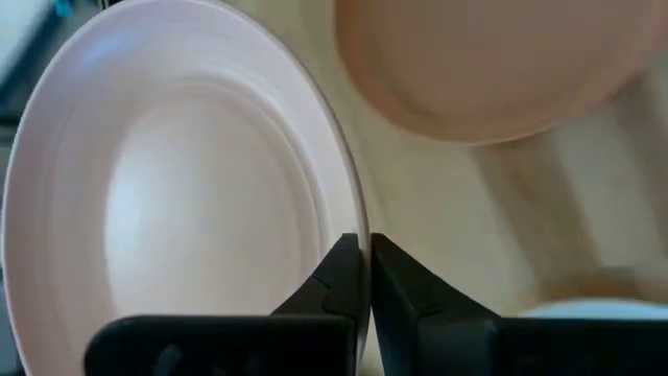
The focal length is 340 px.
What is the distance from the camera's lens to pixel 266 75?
12.3cm

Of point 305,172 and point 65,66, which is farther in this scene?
point 65,66

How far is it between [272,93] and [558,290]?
0.19 meters

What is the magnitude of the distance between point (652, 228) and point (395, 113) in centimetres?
15.2

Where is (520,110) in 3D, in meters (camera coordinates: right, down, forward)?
(0.108, -0.048, 0.197)

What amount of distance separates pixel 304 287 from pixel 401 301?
0.065 feet

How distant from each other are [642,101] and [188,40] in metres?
0.22

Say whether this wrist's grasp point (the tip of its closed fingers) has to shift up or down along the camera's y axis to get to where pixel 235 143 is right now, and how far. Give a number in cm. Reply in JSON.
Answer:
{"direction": "up", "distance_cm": 3.9}

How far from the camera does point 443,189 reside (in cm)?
22.2

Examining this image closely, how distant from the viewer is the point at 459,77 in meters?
0.21

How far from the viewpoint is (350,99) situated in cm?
25.6

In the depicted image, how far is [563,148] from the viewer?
0.19 metres

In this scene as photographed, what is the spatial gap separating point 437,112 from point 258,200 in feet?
0.46

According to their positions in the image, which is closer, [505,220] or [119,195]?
[119,195]

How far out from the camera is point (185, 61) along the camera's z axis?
0.457 feet

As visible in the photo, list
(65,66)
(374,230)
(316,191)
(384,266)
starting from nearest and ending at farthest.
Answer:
(384,266)
(316,191)
(65,66)
(374,230)

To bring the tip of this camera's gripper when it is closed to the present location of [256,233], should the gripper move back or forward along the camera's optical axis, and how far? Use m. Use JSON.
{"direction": "forward", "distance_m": 0.030}

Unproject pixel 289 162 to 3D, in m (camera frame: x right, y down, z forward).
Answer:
(-0.018, -0.011, 0.131)

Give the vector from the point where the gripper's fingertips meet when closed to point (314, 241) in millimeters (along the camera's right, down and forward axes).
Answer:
(-18, 0, 19)

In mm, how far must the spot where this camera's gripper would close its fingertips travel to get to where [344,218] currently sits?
13

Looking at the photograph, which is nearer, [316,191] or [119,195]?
[316,191]

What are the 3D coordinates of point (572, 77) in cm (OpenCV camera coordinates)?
(13.0, -6.2, 18.4)

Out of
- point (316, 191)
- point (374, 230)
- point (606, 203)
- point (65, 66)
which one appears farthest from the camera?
point (374, 230)

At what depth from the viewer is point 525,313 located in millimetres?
195

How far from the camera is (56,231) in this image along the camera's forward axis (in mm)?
174

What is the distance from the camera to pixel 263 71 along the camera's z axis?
4.85 inches

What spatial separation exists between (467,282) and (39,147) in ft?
0.82
